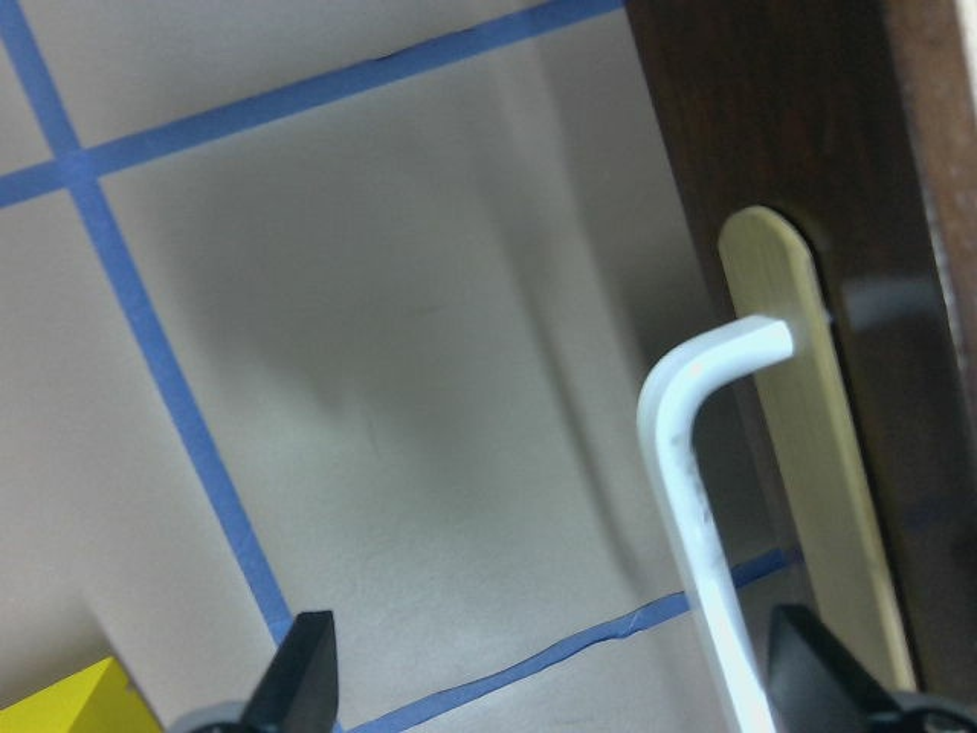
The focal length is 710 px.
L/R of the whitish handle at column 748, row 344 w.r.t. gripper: Right.
